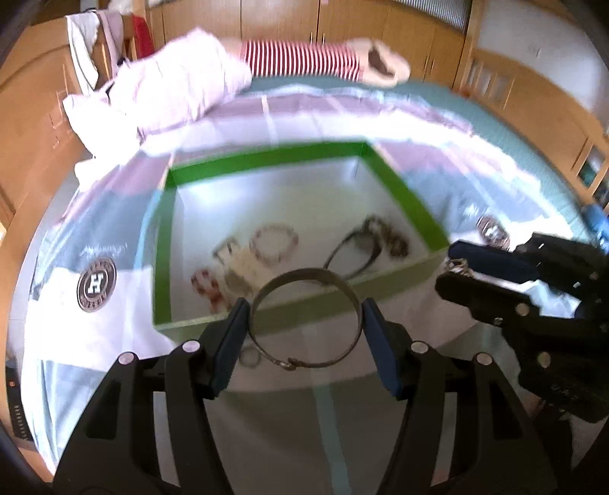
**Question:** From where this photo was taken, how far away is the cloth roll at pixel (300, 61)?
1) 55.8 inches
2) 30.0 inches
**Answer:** 2

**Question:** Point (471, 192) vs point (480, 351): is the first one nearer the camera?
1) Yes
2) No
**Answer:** 2

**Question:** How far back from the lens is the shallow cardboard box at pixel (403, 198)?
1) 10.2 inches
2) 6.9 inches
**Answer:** 1

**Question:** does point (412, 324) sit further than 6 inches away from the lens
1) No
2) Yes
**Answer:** 2

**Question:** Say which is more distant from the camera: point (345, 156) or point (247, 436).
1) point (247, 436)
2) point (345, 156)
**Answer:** 2

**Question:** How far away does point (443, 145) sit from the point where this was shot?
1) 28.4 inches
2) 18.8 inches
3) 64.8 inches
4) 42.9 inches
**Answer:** 2

